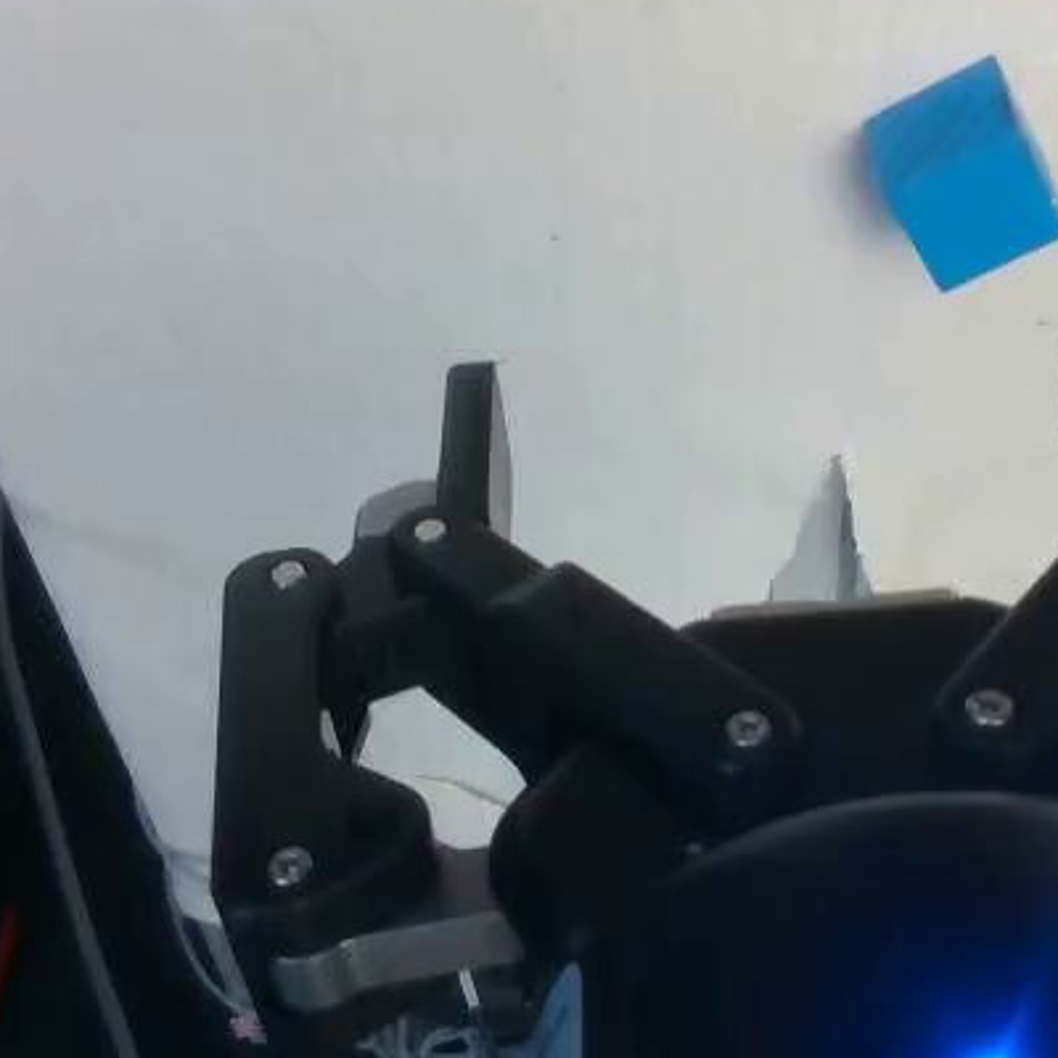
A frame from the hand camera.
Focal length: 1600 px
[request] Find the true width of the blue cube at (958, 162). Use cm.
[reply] 4.9 centimeters
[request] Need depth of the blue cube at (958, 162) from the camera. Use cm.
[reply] 53.7 centimeters
